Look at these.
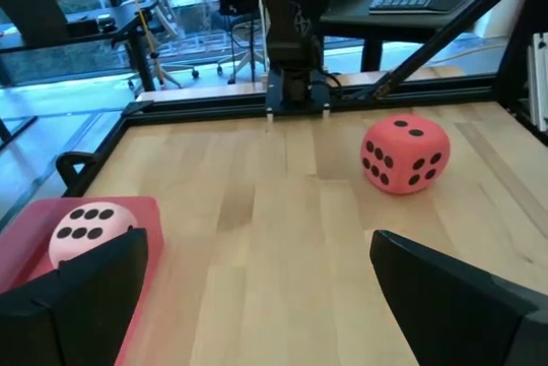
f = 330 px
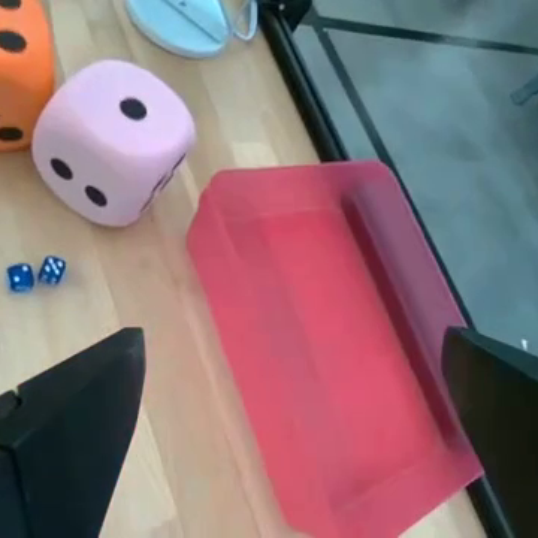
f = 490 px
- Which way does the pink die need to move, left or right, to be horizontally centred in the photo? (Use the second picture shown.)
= right
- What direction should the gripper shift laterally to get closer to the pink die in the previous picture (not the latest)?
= right
